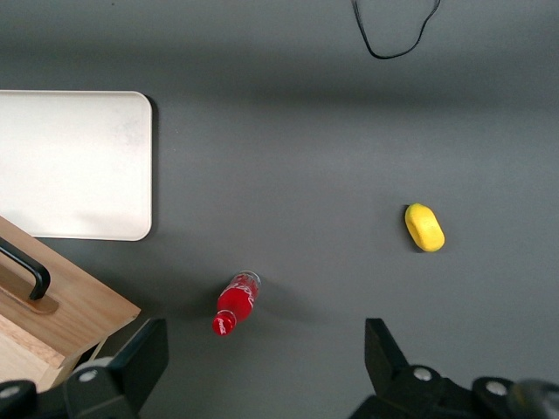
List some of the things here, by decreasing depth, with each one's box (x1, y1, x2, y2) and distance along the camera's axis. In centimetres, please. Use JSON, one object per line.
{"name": "white tray", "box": [0, 91, 151, 241], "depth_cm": 61.9}
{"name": "yellow mango", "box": [404, 203, 445, 252], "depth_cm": 54.4}
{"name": "red soda bottle", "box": [212, 271, 261, 336], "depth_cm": 48.3}
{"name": "wooden box", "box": [0, 216, 140, 391], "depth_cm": 35.8}

